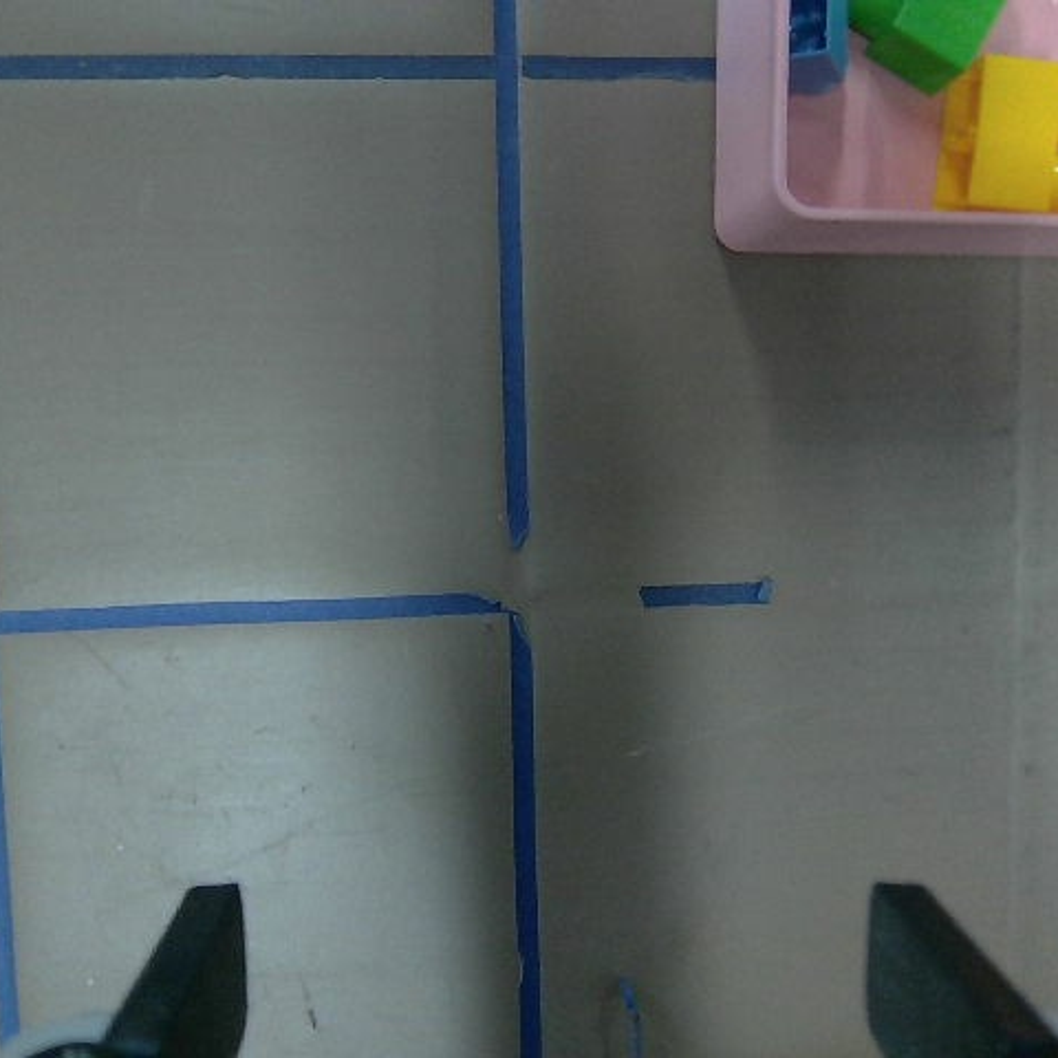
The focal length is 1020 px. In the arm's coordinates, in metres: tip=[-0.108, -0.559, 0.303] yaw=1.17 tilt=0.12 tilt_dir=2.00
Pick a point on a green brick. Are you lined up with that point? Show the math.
Green brick: pixel (926, 42)
Going straight down, the gripper lands at: (462, 644)
Offset right in the image ≈ 0.199 m
Offset up in the image ≈ 0.254 m
Image right, in the arm's axes = (cos(yaw), sin(yaw)) = (cos(1.17), sin(1.17)) = (0.390, 0.921)
Image up, in the arm's axes = (-sin(yaw), cos(yaw)) = (-0.921, 0.390)
Move = offset right × image right + offset up × image up = 0.199 × (0.390, 0.921) + 0.254 × (-0.921, 0.390) = (-0.156, 0.282) m
Target = tip + move = (-0.108, -0.559) + (-0.156, 0.282) = (-0.264, -0.277) m
Length of the move = √((-0.156)² + 0.282²) = 0.322 m
Lined up (within 0.02 m)? 0.322 ≥ 0.02, so no
